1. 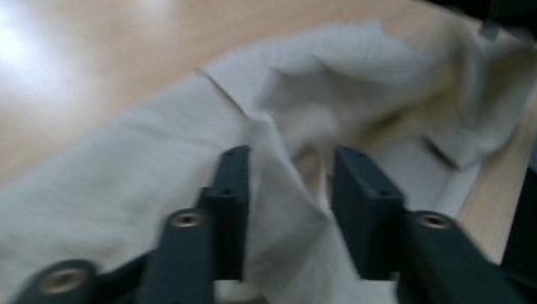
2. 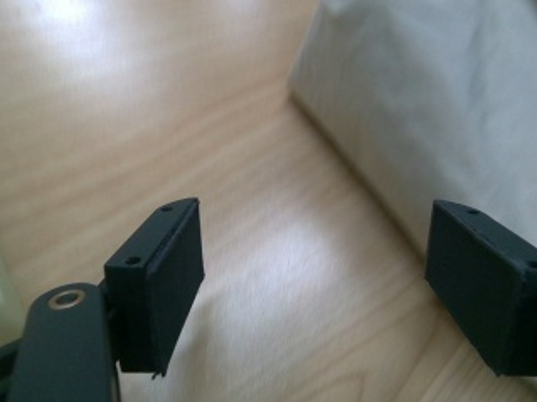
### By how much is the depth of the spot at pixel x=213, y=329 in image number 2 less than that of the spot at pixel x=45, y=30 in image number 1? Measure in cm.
19.3 centimetres

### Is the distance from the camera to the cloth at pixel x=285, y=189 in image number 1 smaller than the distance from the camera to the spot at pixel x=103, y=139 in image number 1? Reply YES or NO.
YES

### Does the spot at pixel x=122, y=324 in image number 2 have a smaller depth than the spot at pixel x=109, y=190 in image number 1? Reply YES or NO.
YES

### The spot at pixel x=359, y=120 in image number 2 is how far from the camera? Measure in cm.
15.4 centimetres

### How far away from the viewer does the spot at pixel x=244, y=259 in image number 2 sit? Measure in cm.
13.7 centimetres

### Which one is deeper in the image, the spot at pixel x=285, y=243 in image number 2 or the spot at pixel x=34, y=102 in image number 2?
the spot at pixel x=34, y=102 in image number 2

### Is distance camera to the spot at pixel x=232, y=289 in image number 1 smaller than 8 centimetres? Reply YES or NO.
NO

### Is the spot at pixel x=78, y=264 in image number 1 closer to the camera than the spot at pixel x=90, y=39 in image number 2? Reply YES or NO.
YES

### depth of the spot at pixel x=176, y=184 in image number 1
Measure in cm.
20.6 centimetres

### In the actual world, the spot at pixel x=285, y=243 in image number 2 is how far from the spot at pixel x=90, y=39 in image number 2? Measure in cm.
16.6 centimetres

